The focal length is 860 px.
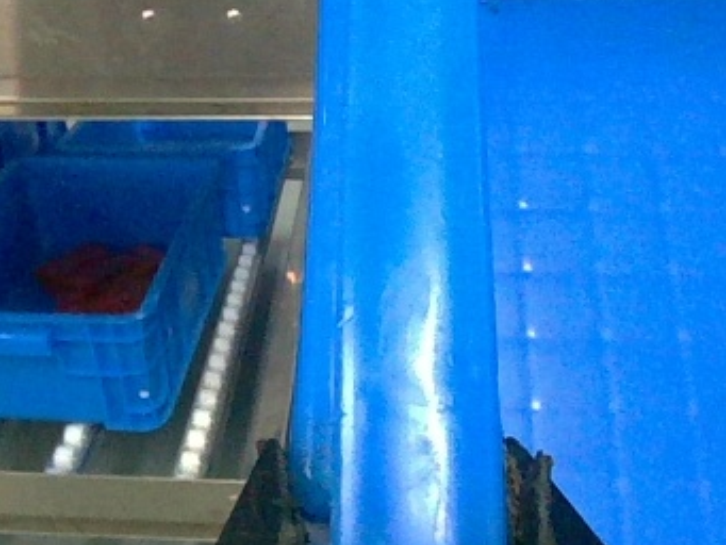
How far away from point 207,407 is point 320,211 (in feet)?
2.853

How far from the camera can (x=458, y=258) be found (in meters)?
0.090

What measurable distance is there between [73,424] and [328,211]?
937mm

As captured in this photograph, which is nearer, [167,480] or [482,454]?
[482,454]

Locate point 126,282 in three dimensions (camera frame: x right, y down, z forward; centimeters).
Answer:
(-32.5, 1.3, 116.8)

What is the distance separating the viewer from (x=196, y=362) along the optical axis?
101.2 centimetres

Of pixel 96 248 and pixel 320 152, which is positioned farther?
pixel 96 248

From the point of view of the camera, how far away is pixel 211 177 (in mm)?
1053

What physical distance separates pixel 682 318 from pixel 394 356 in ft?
0.614

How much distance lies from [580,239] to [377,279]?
0.183 metres

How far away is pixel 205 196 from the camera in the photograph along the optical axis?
1.012 m

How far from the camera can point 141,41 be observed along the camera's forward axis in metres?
0.535

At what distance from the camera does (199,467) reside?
35.08 inches

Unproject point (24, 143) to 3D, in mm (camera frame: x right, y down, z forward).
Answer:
(-480, -183, 1197)

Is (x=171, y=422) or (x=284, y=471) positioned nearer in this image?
(x=284, y=471)

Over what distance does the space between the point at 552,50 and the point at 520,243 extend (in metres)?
0.073

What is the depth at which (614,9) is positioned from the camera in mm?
297

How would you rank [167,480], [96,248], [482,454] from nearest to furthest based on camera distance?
[482,454]
[167,480]
[96,248]

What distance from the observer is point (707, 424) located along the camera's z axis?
0.236 meters

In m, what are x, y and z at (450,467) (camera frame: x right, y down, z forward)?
(0.008, 0.018, 0.079)

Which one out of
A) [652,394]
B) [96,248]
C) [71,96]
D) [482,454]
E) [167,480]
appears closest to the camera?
[482,454]

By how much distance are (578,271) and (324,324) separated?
0.181m

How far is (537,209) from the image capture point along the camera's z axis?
0.872 feet
